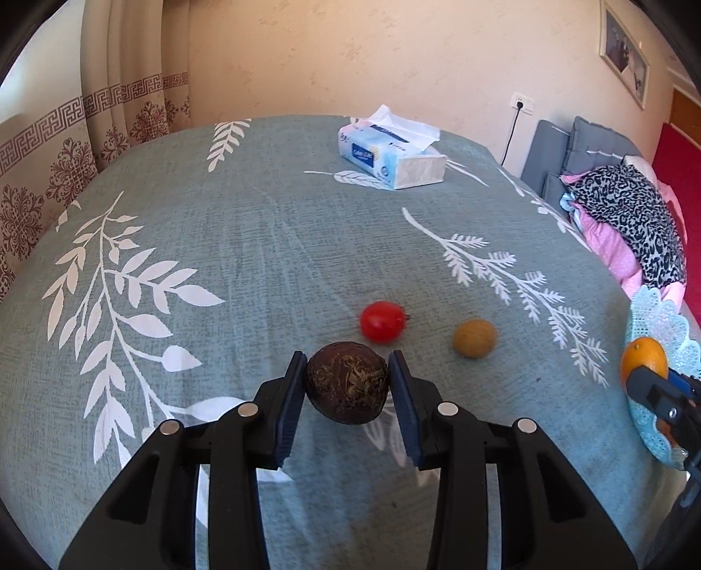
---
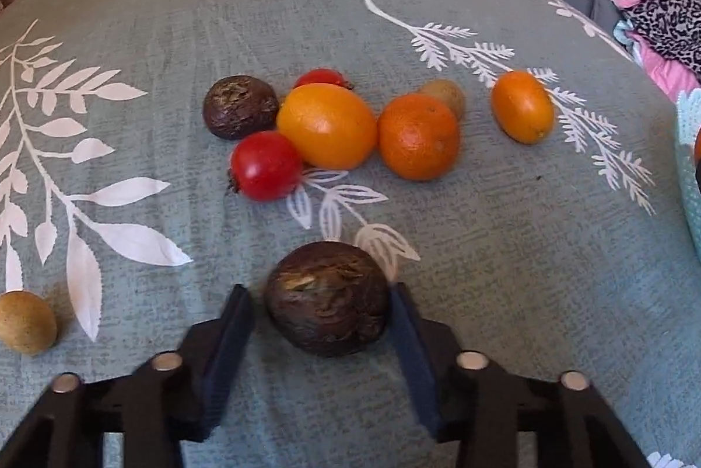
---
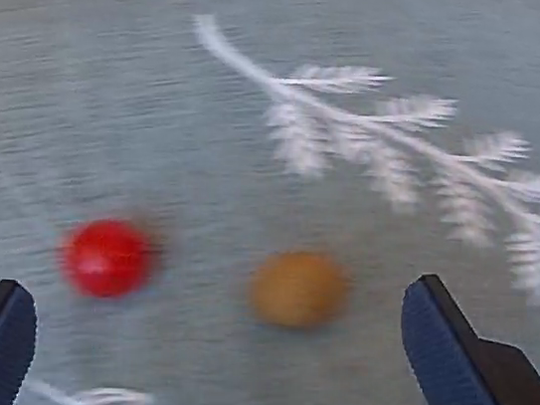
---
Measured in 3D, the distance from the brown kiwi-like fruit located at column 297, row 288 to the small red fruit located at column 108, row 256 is sixty millimetres.
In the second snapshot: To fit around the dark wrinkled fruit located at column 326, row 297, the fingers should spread thirty-nine millimetres.
